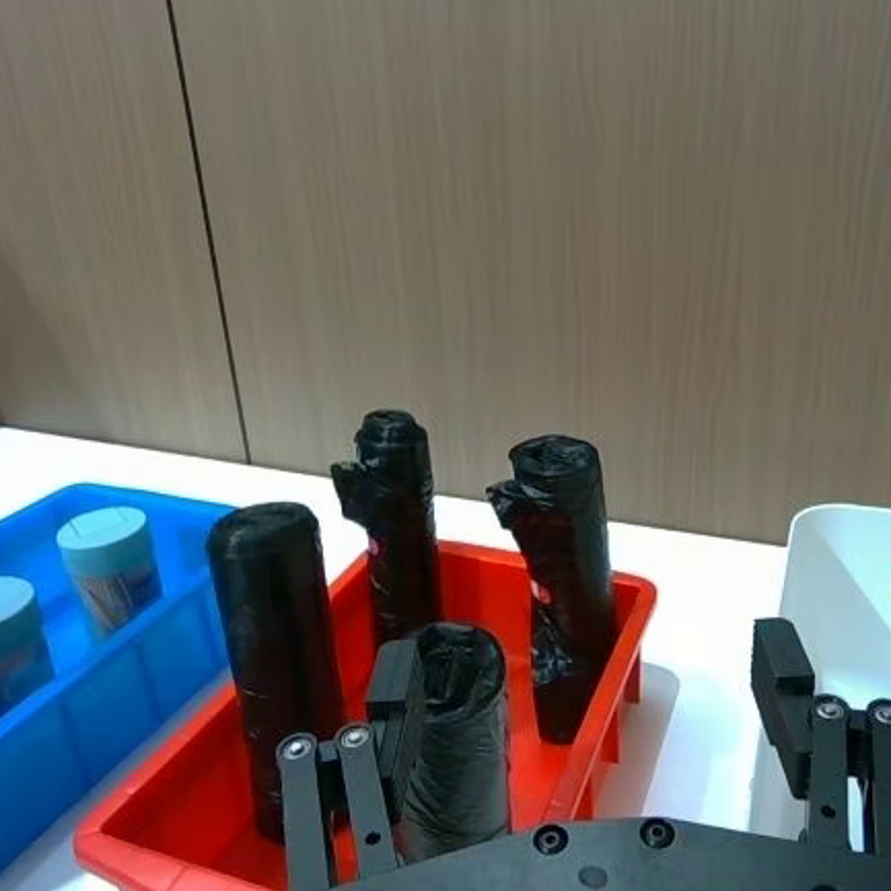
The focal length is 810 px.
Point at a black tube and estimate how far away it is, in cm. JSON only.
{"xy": [268, 564], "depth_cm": 32.5}
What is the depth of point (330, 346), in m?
0.688
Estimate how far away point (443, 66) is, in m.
0.574
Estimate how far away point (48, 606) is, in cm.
54.2
